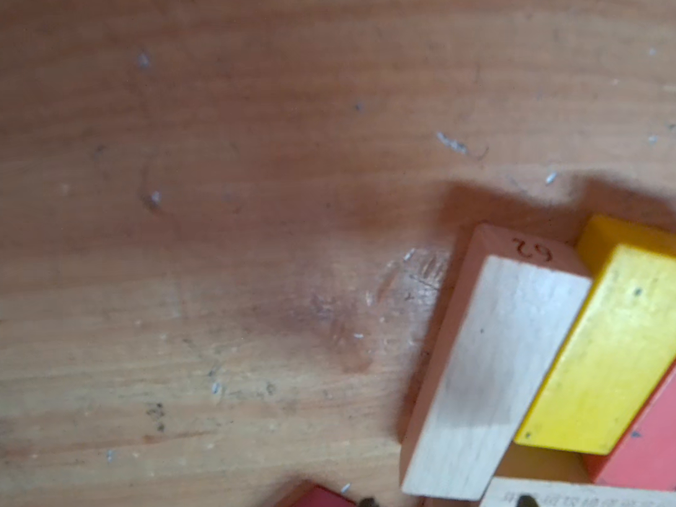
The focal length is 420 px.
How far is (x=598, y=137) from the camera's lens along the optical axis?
7.7cm

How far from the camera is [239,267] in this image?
0.103 meters

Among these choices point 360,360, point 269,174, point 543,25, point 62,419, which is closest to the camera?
point 543,25

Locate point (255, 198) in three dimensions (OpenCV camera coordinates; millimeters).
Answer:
(-16, -10, 95)

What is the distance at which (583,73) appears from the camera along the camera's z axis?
7.3 centimetres

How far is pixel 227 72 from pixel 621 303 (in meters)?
0.089

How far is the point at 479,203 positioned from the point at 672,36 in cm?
4.6

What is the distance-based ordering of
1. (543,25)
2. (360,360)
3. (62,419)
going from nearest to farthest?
(543,25) → (360,360) → (62,419)

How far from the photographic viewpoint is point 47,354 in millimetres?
123

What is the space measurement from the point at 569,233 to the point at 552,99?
0.030 metres

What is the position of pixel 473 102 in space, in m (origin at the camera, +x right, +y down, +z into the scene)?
(0.027, -0.028, 0.079)

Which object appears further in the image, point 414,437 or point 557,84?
point 414,437

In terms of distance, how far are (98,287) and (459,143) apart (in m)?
0.086

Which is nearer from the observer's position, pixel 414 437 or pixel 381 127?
pixel 381 127

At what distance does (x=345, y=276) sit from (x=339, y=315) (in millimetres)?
11

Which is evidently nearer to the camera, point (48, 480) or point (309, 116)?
point (309, 116)

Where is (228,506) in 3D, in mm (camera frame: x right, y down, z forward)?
(-35, 80, 149)

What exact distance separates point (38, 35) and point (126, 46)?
0.013 metres

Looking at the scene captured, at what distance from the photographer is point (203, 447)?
13.5 centimetres

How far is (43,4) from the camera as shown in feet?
0.278

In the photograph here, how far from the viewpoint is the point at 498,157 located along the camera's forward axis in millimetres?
83

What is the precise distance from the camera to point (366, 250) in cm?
9.7

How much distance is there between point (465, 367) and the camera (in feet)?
0.306
